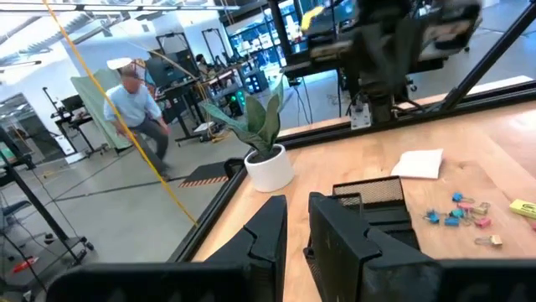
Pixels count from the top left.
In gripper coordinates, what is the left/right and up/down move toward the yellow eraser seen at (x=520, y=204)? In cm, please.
Right by 31.1 cm; down by 12.3 cm.

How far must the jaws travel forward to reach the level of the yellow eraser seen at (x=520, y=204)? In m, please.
0.207 m.

